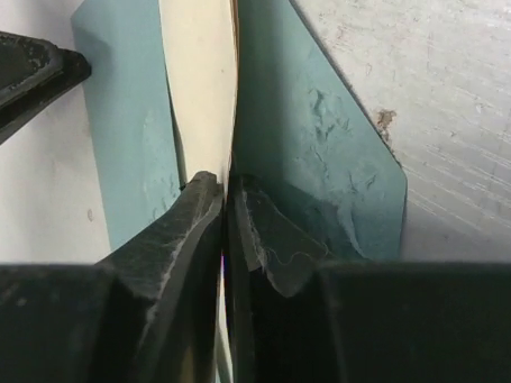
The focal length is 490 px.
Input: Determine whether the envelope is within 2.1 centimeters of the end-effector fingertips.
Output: no
